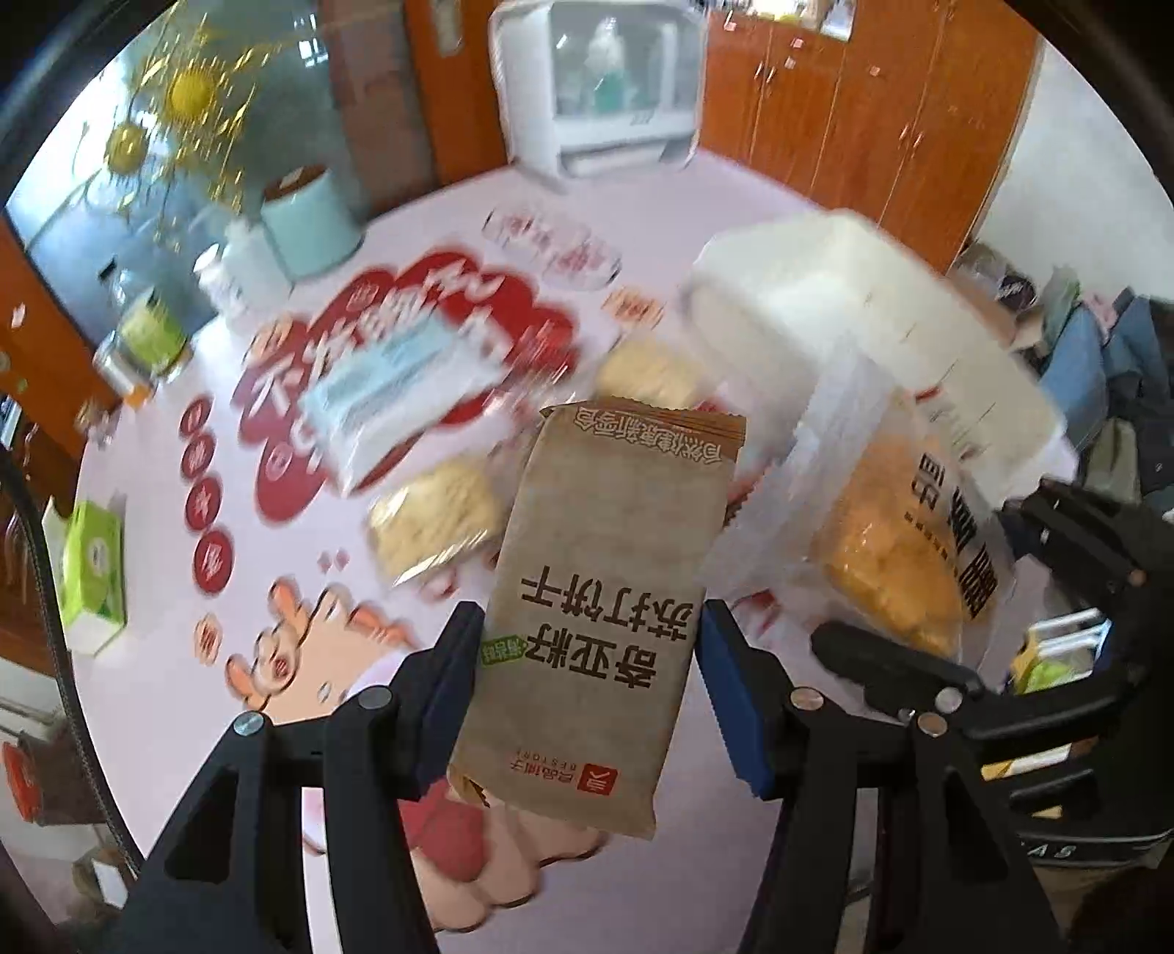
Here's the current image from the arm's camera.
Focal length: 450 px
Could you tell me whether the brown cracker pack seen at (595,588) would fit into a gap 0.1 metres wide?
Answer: Yep.
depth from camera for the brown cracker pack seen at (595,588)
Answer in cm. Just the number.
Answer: 11.4
